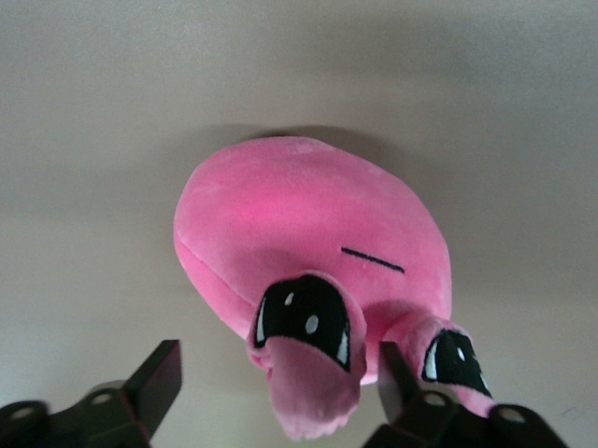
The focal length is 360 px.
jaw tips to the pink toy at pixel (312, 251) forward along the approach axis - 1.2 centimeters
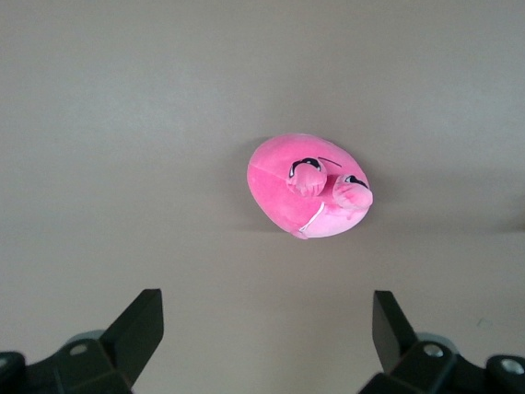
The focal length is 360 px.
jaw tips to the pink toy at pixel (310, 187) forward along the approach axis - 26.3 centimeters
